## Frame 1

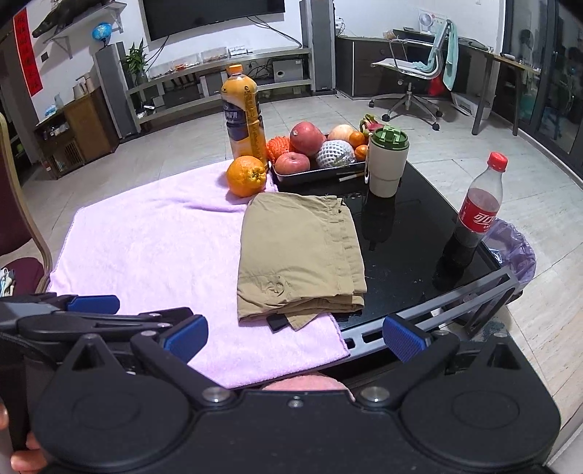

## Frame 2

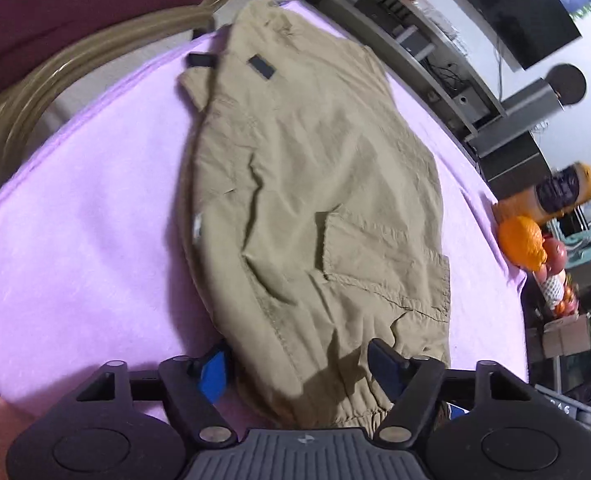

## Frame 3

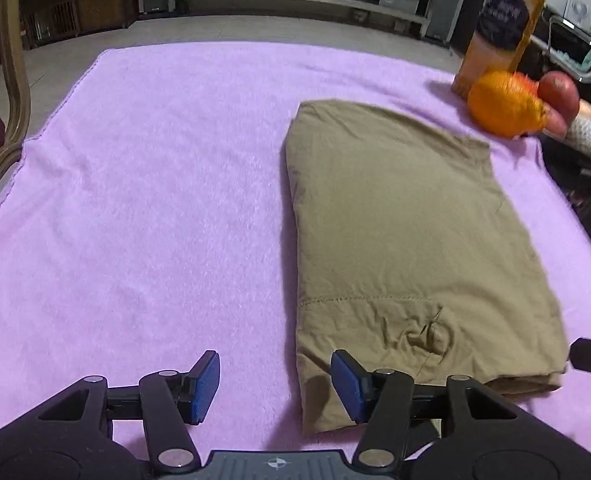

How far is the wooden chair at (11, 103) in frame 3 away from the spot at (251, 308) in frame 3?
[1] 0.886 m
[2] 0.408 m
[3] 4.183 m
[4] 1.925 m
2
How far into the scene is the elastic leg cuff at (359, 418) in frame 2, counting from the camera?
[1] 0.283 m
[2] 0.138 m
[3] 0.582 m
2
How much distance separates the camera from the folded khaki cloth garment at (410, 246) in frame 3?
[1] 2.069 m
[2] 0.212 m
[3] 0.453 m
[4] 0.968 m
2
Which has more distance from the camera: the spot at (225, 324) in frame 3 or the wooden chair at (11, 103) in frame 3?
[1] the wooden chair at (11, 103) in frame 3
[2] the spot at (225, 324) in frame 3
1
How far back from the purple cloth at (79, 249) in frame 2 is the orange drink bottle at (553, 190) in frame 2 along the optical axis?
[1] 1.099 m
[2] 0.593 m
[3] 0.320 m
3
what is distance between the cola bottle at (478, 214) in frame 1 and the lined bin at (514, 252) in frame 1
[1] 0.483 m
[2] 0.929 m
1
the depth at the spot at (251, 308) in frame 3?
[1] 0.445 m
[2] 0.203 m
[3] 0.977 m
2
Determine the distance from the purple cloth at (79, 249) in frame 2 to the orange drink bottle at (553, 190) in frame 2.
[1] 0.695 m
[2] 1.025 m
1
